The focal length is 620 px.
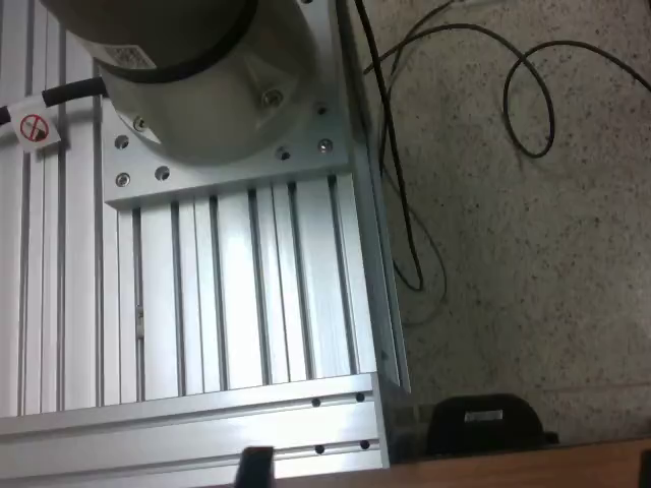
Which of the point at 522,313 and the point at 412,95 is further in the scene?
the point at 412,95

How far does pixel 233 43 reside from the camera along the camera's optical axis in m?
0.361

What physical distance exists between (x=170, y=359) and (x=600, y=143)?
105.8 centimetres

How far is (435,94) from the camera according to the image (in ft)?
4.294

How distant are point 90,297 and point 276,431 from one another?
0.171 meters

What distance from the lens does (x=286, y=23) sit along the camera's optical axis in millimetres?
402

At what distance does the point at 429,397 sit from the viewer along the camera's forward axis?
1.163 metres

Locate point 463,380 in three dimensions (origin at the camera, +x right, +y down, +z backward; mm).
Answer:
(258, 251, -1160)

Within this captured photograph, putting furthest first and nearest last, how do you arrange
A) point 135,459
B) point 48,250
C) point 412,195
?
point 412,195 → point 48,250 → point 135,459

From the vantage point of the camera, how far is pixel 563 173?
1224 millimetres

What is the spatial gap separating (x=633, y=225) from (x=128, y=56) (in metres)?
1.083

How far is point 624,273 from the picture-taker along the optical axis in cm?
116.2

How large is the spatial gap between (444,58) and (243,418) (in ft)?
3.566

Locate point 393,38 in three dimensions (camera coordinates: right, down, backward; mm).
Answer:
(149, -451, -1355)

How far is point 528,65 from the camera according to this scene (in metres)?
1.279

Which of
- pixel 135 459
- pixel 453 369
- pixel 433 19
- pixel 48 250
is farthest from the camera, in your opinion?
pixel 433 19

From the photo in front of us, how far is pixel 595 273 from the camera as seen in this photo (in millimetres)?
1170

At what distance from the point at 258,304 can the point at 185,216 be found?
8.9 cm

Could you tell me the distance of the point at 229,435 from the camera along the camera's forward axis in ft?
1.362

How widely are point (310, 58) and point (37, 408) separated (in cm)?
31.6

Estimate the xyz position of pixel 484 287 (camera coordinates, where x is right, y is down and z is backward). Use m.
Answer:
(0.307, 0.079, -1.196)

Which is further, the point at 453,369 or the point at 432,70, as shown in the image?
the point at 432,70

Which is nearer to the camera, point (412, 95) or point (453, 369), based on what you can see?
point (453, 369)
